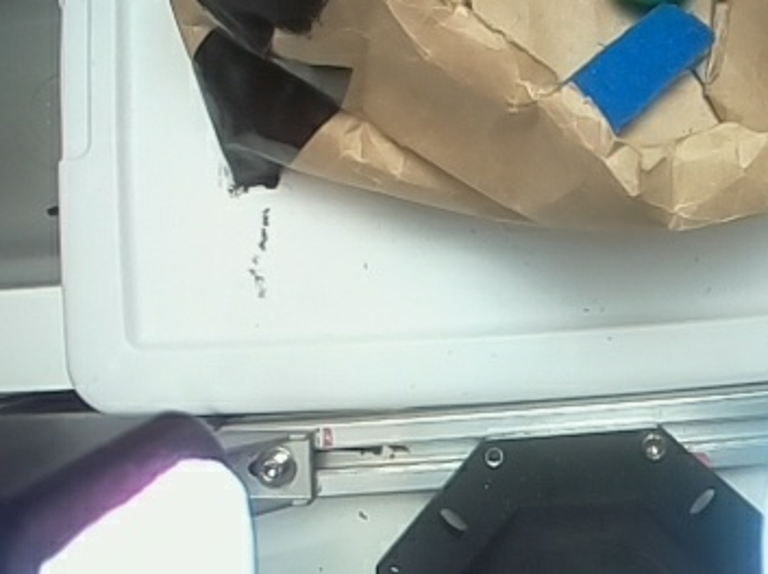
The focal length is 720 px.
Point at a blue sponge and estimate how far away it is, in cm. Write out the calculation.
Location: (623, 79)
Edge pixels: (623, 36), (668, 86)
Span in the image = √((668 − 623)² + (86 − 36)²) = 67 px
Physical span ≈ 2.6 cm
Depth = focal length × physical span / span in the image = 720 × 2.6 / 67 = 27.9 cm
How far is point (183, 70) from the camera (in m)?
0.297
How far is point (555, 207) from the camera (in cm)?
21.5
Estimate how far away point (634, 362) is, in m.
0.284
